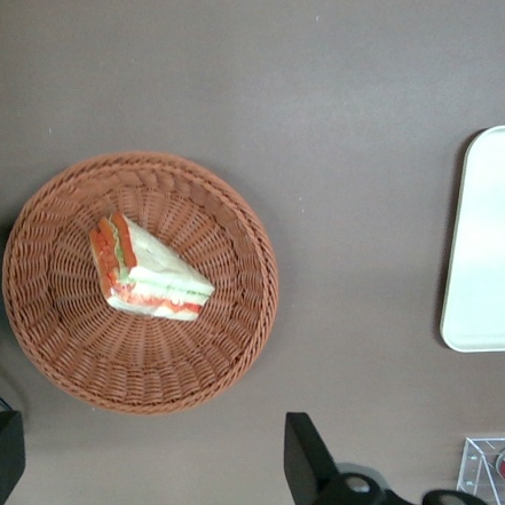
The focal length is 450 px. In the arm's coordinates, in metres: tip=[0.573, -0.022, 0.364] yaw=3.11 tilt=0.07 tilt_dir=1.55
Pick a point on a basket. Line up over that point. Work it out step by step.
Basket: pixel (68, 350)
Spot straight below the gripper: (177, 256)
Gap right in the image ≈ -0.131 m
Gap up in the image ≈ -0.118 m
Image right, in the arm's axes = (cos(yaw), sin(yaw)) = (cos(3.11), sin(3.11)) = (-1.000, 0.032)
Image up, in the arm's axes = (-sin(yaw), cos(yaw)) = (-0.032, -1.000)
Move = gap right × image right + gap up × image up = -0.131 × (-1.000, 0.032) + (-0.118) × (-0.032, -1.000) = (0.135, 0.114) m
New position = tip + move = (0.573, -0.022) + (0.135, 0.114) = (0.708, 0.092) m
Length of the move = √(0.135² + 0.114²) = 0.177 m
Lined up before moving (within 0.02 m)? 0.177 ≥ 0.02, so no
